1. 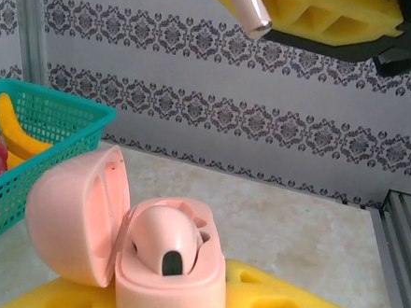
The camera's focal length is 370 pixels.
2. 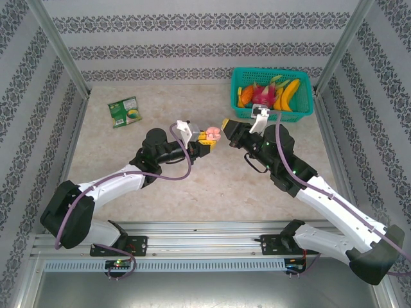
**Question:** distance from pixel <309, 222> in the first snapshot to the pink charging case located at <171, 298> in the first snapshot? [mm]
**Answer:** About 536 millimeters apart.

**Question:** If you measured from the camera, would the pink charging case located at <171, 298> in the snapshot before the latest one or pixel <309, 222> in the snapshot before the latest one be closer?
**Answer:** That would be the pink charging case located at <171, 298> in the snapshot before the latest one.

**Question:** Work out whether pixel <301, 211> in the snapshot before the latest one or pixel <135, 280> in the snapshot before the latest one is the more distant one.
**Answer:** pixel <301, 211> in the snapshot before the latest one

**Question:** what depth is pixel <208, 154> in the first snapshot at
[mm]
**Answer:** I'd estimate 741 millimeters.

